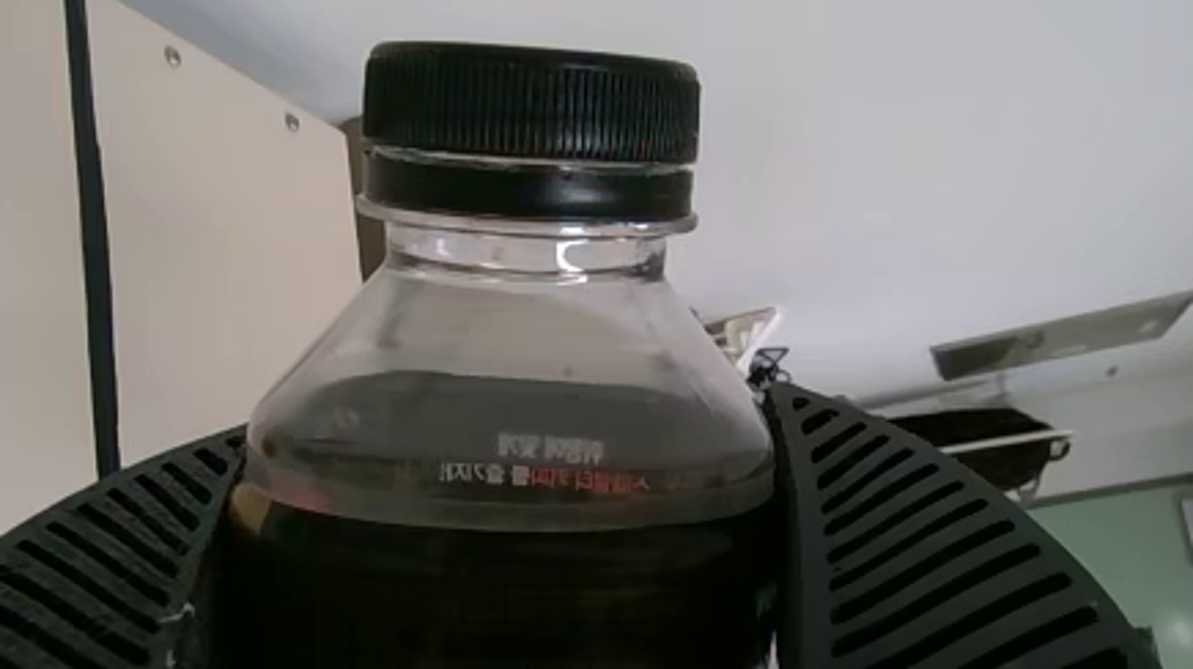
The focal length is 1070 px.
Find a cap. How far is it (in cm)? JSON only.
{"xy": [486, 130], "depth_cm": 10.3}
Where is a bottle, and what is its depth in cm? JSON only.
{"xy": [500, 560], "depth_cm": 9.4}
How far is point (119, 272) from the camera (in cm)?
64.5
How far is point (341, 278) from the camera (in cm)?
87.3
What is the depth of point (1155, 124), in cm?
110.9
